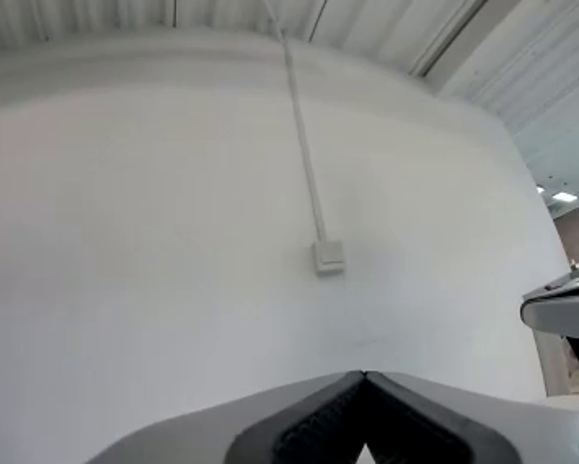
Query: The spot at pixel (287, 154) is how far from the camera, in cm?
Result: 84.9
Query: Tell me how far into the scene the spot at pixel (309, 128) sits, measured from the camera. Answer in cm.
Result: 92.3
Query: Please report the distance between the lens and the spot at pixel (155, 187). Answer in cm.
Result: 71.4
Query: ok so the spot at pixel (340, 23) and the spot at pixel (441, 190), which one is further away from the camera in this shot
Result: spot at pixel (340, 23)
